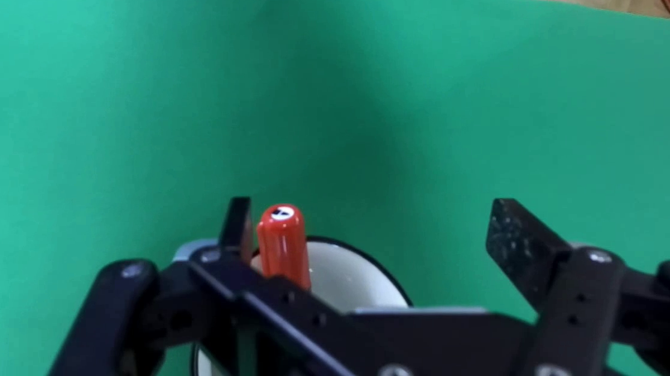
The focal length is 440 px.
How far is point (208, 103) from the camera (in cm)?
29.6
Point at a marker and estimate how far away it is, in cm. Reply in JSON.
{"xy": [281, 235], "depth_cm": 16.5}
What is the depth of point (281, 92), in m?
0.31
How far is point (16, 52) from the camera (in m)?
0.28
